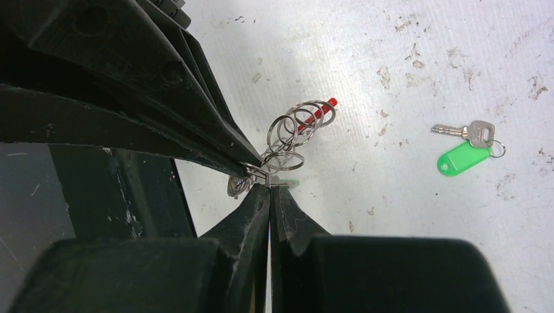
1. Is the spot at pixel [453, 249] less than 5 cm away from where the picture was taken? Yes or no?
yes
2. Is the spot at pixel [536, 290] less than 60 cm away from where the picture was taken? Yes or no?
yes
3. Is the spot at pixel [38, 163] less than 20 cm away from where the picture was taken? Yes or no?
no
4. Is the spot at pixel [126, 205] less than 13 cm away from where the picture was taken? Yes or no?
no
5. Is the spot at pixel [15, 74] less than 3.2 cm away from where the picture was taken? Yes or no?
no
6. Is the spot at pixel [80, 119] less than 6 cm away from where the picture was taken? Yes or no?
no
7. How far from the spot at pixel [106, 68] is the spot at pixel [126, 205]? Answer in centimeters.
26.6
8. Next, the distance between the spot at pixel [453, 249] and the spot at pixel [80, 119]. Answer in centimeters.
10.0
